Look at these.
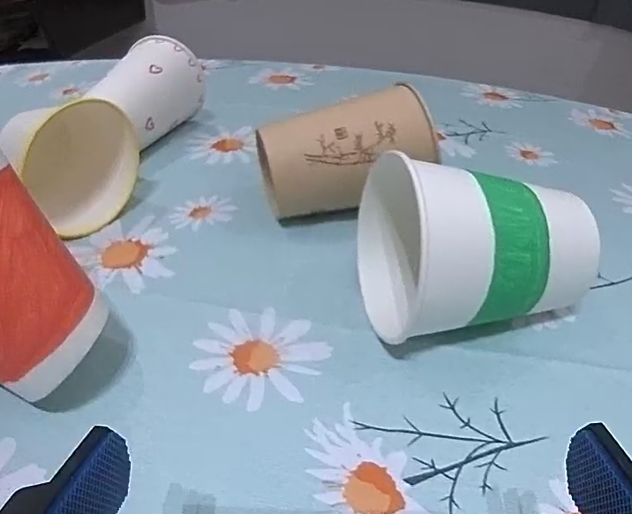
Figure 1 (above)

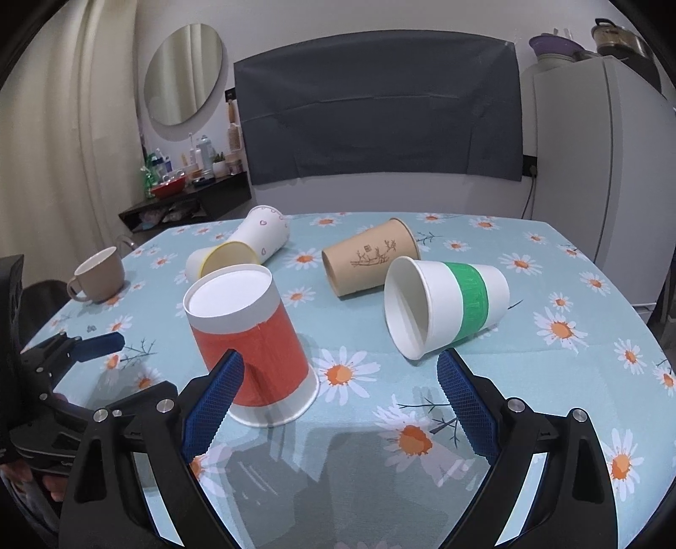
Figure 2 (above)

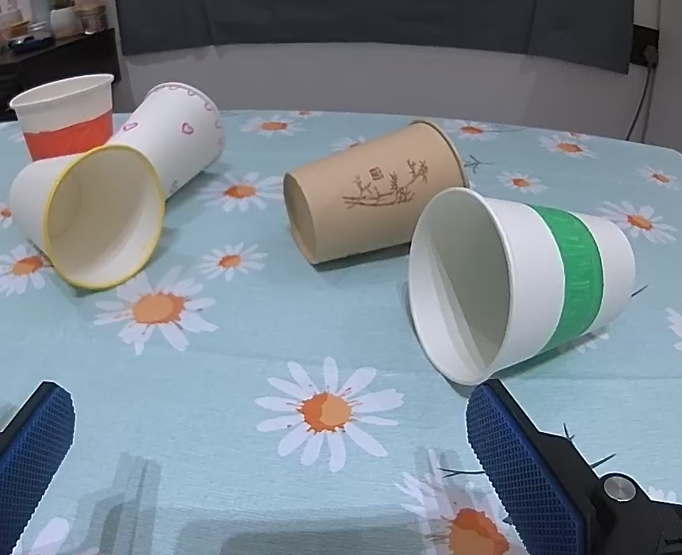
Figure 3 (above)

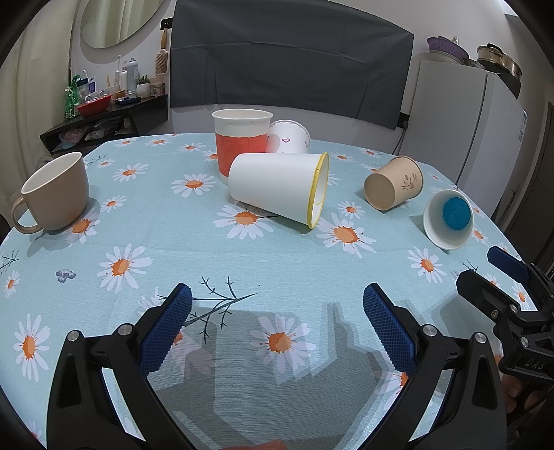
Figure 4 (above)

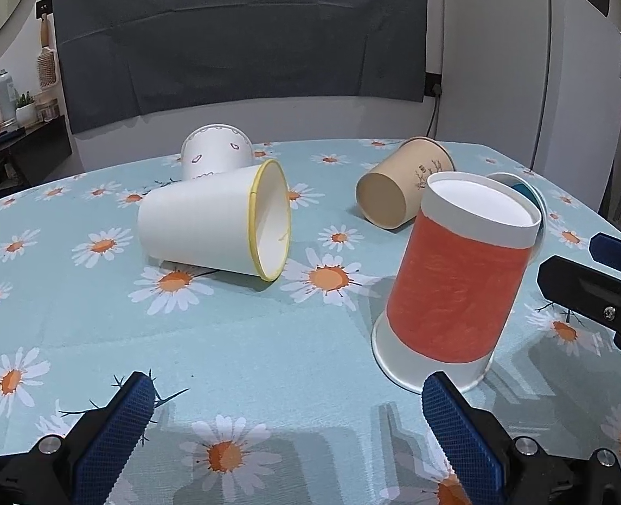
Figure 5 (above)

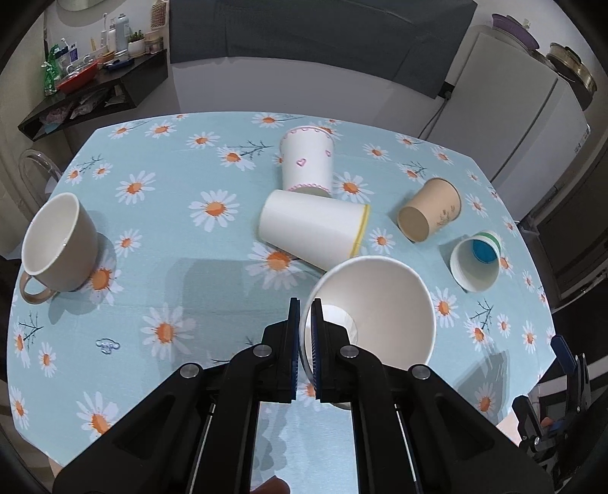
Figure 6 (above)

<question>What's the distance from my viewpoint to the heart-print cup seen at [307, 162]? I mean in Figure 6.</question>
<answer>0.241 metres</answer>
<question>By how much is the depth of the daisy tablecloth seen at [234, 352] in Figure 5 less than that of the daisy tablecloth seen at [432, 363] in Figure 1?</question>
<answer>0.048 metres</answer>
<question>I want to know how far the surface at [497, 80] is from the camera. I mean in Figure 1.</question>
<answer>0.982 metres</answer>
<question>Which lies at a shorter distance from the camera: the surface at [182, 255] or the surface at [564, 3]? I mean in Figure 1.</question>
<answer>the surface at [182, 255]</answer>
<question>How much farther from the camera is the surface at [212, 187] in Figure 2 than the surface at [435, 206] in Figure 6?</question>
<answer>0.615 metres</answer>
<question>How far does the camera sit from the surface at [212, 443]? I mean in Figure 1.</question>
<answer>0.185 metres</answer>
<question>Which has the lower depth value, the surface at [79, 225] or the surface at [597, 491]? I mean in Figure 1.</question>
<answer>the surface at [597, 491]</answer>
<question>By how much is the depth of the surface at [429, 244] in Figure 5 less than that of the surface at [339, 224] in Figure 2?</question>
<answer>0.339 metres</answer>
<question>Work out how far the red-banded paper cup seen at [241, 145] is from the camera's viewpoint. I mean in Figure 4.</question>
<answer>0.224 metres</answer>
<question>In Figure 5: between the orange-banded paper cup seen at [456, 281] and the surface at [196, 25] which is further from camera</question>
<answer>the surface at [196, 25]</answer>
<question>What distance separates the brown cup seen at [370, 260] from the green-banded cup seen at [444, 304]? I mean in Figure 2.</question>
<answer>0.101 metres</answer>
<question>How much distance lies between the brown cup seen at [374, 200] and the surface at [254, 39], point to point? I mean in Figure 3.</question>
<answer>0.865 metres</answer>
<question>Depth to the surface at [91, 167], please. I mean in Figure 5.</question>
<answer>0.877 metres</answer>
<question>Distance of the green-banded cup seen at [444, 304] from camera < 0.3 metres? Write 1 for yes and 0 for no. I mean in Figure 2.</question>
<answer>1</answer>
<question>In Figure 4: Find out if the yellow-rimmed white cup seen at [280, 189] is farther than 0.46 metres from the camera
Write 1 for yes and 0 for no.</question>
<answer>0</answer>
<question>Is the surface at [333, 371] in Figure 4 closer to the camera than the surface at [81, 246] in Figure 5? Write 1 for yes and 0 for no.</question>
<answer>1</answer>
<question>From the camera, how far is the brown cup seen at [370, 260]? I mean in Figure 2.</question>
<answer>0.245 metres</answer>
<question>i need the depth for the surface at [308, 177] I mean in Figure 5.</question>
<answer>0.379 metres</answer>
